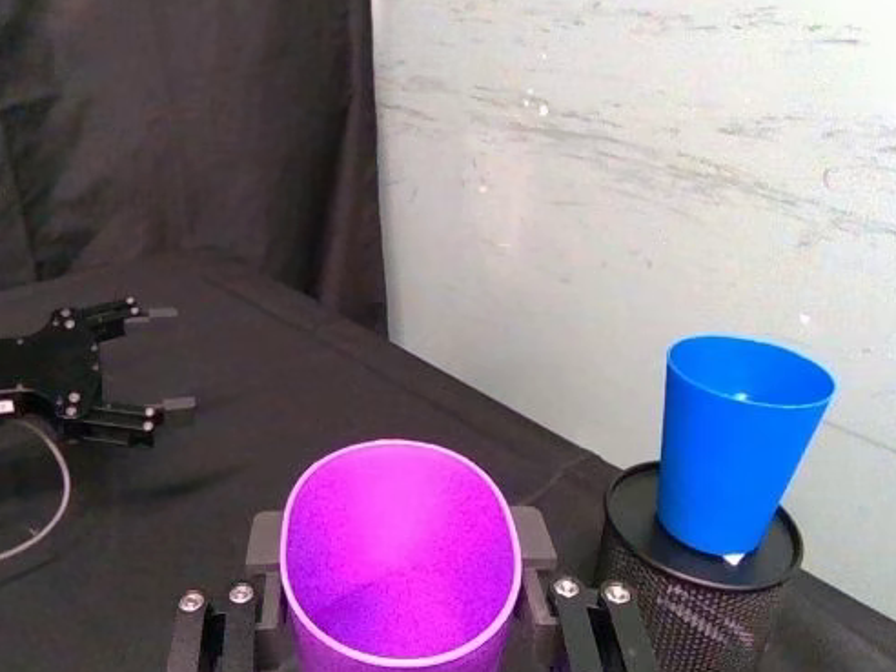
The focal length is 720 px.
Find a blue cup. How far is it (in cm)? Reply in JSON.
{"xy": [716, 448], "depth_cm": 28.7}
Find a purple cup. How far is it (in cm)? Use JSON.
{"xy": [401, 547], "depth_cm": 17.3}
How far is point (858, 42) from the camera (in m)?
0.56
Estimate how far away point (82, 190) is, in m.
0.84
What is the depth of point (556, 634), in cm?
13.7
